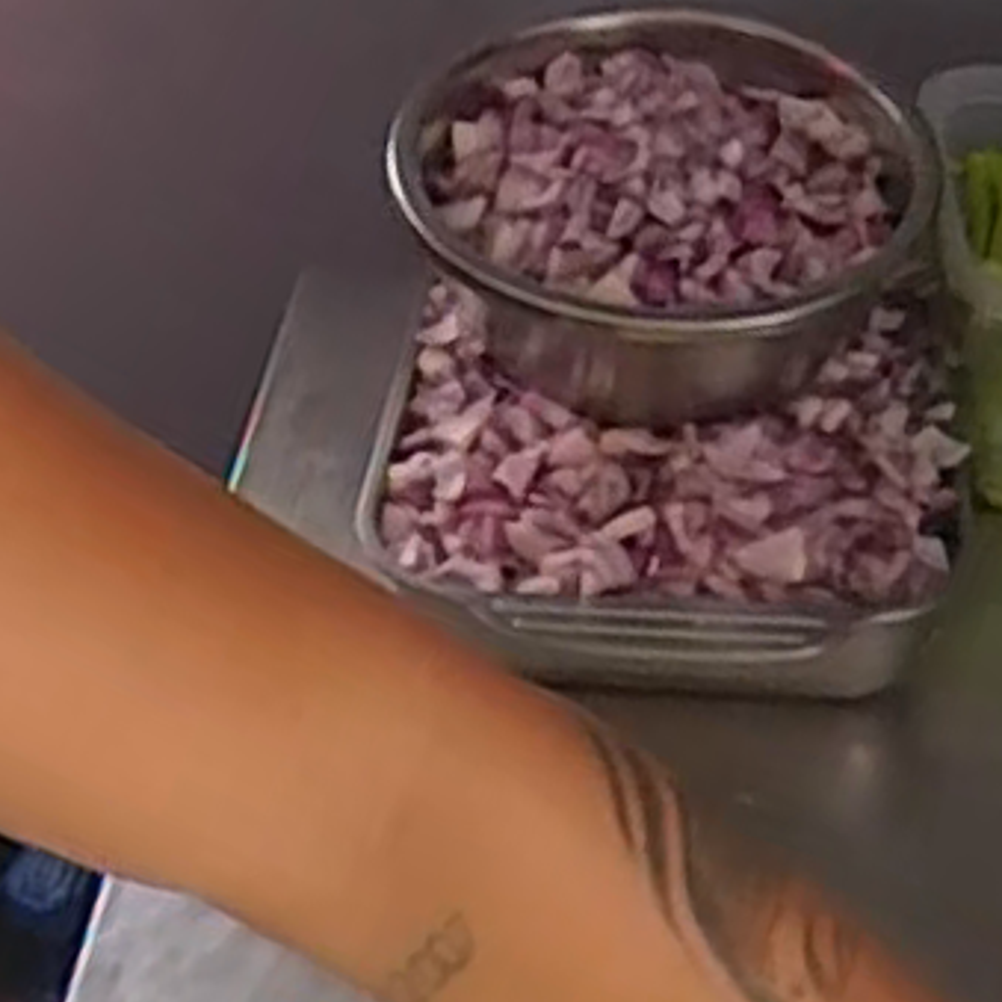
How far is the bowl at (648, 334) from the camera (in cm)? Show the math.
Opposite edges: (392, 202), (939, 202)
True size ≈ 26.0 cm
Size in pixels = 939 − 392 = 547 px
Focal length ≈ 1770 px
Depth = focal length × true size ÷ size in pixels = 1770 × 26.0 ÷ 547 = 84.1 cm
